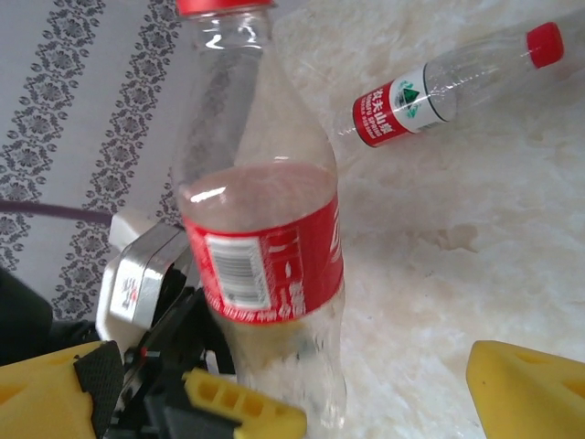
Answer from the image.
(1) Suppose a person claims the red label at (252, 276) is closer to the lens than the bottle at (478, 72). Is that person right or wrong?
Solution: right
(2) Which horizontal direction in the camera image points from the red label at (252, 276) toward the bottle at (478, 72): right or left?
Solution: right
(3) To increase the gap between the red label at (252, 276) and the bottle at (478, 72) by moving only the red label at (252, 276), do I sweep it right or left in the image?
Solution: left
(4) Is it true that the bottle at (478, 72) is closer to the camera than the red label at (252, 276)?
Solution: no
